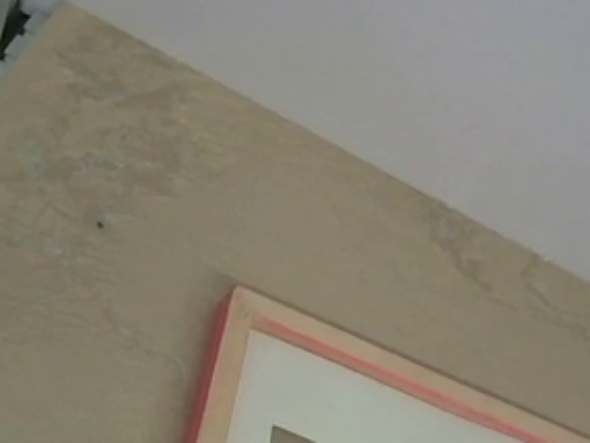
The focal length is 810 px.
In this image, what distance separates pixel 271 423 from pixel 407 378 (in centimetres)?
9.2

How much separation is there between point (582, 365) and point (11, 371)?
37.7 cm

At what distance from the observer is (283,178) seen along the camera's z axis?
531mm

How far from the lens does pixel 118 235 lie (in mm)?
440

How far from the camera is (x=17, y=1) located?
526 millimetres

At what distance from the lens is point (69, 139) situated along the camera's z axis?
46.4cm

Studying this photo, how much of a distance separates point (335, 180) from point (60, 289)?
21.9 cm

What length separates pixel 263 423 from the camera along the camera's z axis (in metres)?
0.409

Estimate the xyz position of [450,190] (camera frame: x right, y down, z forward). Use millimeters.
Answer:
(105, -20, 583)

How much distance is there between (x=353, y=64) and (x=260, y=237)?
0.423 ft

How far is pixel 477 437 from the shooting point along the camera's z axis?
0.474 m

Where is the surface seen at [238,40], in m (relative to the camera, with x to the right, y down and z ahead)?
(-0.038, -0.117, 0.531)

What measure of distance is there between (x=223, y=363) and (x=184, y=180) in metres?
0.129

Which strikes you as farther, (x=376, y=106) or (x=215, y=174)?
(x=376, y=106)

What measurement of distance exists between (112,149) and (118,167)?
1.4cm

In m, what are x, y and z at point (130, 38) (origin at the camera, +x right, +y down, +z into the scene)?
(-0.111, -0.123, 0.542)

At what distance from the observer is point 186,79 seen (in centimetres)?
54.4

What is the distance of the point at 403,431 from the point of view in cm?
45.0

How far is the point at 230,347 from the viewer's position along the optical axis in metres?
0.416

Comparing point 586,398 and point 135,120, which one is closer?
point 135,120
